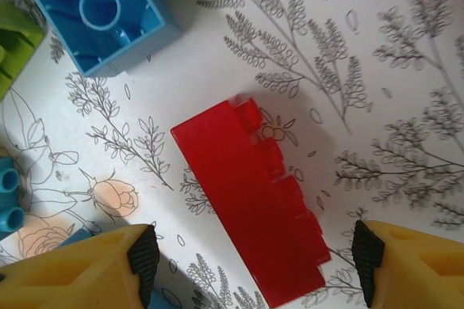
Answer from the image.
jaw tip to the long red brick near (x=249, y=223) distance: 5 mm
